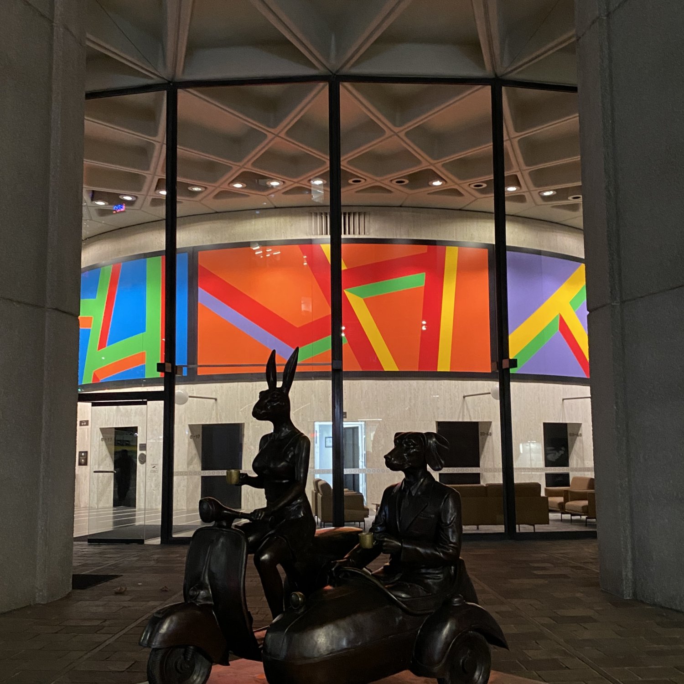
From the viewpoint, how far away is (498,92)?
9.90m

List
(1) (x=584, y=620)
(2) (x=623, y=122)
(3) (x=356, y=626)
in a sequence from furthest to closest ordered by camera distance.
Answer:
(2) (x=623, y=122) > (1) (x=584, y=620) > (3) (x=356, y=626)

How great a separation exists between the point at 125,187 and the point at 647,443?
788 cm

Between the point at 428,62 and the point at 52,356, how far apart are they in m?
6.39

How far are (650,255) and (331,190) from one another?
5.03 meters

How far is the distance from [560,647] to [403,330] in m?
5.85

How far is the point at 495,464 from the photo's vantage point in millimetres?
9594

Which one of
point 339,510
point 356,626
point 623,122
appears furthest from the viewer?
point 339,510

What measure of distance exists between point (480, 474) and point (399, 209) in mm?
3774

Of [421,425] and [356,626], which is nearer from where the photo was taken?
[356,626]

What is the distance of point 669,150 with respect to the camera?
5566mm

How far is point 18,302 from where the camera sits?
19.0 ft

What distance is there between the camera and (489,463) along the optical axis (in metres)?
9.59

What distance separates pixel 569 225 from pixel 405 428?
3995mm

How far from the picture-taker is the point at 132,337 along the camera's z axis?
1012 centimetres

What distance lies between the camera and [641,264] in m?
5.79

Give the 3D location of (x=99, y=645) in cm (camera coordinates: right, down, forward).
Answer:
(-150, 188, 454)

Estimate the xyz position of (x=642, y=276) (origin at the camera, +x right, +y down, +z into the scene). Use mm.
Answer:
(2371, -520, 5781)

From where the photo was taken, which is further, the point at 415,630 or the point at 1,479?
the point at 1,479

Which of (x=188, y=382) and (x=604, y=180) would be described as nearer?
(x=604, y=180)

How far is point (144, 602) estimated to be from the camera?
5.83 meters

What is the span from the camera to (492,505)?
955 centimetres

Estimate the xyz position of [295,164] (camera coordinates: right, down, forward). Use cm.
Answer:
(-64, -244, 1009)
